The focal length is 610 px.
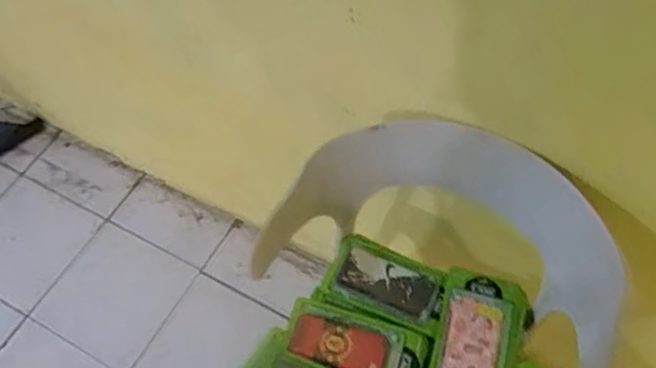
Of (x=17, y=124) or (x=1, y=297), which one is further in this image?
(x=17, y=124)

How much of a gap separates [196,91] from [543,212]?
0.73m

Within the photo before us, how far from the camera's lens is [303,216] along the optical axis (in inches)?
35.37

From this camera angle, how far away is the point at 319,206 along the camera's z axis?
35.22 inches

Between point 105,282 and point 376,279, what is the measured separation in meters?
0.81

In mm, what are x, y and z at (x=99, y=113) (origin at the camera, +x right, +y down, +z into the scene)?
(-557, -171, 1496)

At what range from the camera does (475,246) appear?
3.755 ft

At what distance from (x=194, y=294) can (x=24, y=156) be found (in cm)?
57.3

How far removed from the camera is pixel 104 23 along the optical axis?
3.955 ft

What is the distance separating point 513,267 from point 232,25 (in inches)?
26.36

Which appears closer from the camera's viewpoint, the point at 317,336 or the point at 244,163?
the point at 317,336

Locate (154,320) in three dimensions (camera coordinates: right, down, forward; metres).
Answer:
(-0.411, 0.324, 1.451)

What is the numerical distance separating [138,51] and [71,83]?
0.31 m

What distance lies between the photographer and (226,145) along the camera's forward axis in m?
1.37

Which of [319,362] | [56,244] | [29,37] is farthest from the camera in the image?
[56,244]

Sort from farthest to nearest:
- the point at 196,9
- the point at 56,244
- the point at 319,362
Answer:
the point at 56,244
the point at 196,9
the point at 319,362

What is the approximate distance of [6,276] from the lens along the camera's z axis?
1.46 metres

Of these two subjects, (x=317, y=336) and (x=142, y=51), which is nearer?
(x=317, y=336)

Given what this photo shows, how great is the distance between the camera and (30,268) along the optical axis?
1.48 m

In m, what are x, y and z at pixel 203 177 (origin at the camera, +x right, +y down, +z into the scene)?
(-0.302, -0.017, 1.491)

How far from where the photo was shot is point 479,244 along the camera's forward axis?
44.85 inches

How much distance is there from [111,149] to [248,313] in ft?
1.79

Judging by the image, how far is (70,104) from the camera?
4.934ft
